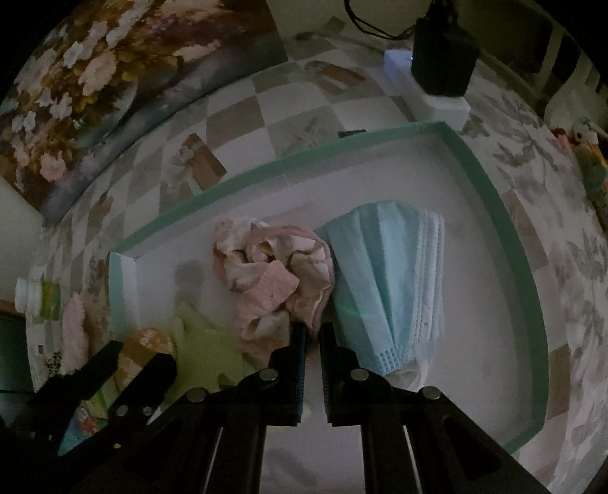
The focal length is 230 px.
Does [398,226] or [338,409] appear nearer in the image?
[338,409]

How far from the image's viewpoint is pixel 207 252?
164mm

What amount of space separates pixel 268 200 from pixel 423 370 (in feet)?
0.487

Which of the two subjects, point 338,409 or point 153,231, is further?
point 153,231

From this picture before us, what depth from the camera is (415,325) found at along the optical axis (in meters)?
0.107

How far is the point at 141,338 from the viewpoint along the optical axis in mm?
125

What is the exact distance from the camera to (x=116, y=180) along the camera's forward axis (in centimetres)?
23.2

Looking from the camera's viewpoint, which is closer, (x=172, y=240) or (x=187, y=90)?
(x=172, y=240)

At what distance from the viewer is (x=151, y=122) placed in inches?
9.36

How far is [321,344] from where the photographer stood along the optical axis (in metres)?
0.107

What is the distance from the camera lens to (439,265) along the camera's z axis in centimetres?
11.3

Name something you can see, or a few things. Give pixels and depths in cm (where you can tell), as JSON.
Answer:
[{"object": "light green cloth", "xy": [205, 342], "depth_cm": 13.7}, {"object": "black adapter", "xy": [436, 76]}, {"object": "crumpled pink cloth", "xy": [277, 274], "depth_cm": 12.1}]

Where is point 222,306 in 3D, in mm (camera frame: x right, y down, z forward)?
(-60, 27, 152)

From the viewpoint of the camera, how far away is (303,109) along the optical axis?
7.20 inches

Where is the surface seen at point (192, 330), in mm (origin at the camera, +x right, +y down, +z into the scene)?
(-80, 44, 143)

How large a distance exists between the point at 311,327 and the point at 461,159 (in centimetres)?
15.2

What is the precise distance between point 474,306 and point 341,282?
0.299 feet

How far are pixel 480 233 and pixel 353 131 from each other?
12.8cm
